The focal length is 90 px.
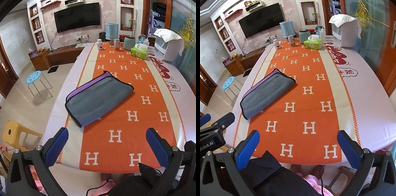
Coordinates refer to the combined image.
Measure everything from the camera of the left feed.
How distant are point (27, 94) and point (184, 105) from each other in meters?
2.490

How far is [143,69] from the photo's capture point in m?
0.552

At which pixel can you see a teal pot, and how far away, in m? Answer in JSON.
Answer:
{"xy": [129, 42], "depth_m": 0.694}

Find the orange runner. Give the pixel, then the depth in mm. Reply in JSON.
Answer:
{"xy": [129, 120], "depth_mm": 338}

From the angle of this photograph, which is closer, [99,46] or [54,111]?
[54,111]

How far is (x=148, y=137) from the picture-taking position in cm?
9.3

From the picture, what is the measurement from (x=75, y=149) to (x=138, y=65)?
2.050 ft

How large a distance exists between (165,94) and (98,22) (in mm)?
2121

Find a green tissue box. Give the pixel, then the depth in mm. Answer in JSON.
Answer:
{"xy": [139, 52], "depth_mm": 617}

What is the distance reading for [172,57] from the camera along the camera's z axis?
56.7 cm

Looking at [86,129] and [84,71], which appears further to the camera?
[84,71]

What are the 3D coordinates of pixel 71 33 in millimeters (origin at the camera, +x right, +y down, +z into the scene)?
(-719, -1653, 1873)

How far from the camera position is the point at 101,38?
178.7 cm

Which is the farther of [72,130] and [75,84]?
[75,84]

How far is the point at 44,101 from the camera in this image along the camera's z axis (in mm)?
1472

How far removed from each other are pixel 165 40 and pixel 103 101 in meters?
0.691

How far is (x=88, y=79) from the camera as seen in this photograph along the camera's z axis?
51.9 cm

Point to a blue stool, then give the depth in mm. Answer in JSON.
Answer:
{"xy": [34, 76], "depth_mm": 1184}

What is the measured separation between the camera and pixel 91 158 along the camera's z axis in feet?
0.868

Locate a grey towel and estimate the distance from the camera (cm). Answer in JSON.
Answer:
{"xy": [98, 99], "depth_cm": 40.5}

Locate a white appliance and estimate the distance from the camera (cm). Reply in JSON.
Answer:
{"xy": [169, 46], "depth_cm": 50.2}

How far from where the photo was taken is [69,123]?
35.6cm

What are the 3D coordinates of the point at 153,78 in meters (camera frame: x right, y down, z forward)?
(0.334, -0.125, 0.487)
